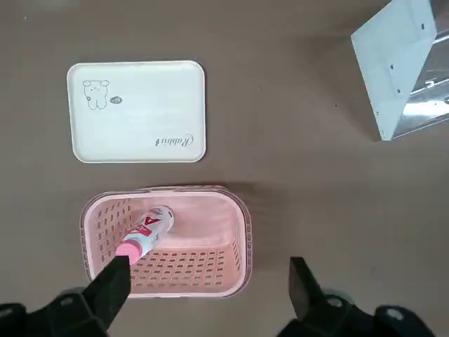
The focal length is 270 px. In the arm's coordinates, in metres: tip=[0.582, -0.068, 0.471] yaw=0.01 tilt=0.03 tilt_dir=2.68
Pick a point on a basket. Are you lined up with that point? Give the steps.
Basket: at (183, 272)
Where the gripper would land: (230, 171)
Offset right in the picture ≈ -0.095 m
Offset up in the picture ≈ -0.200 m
Picture right, in the arm's axes = (cos(yaw), sin(yaw)) = (cos(0.01), sin(0.01)) = (1.000, 0.010)
Picture up, in the arm's axes = (-sin(yaw), cos(yaw)) = (-0.010, 1.000)
Move = offset right * picture right + offset up * picture up = -0.095 * (1.000, 0.010) + (-0.200) * (-0.010, 1.000) = (-0.093, -0.201) m
Goal = tip + move = (0.582, -0.068) + (-0.093, -0.201) = (0.489, -0.269) m
Length of the move = sqrt((-0.093)^2 + (-0.201)^2) = 0.221 m
Lined up (within 0.02 m)? 0.221 >= 0.02, so no
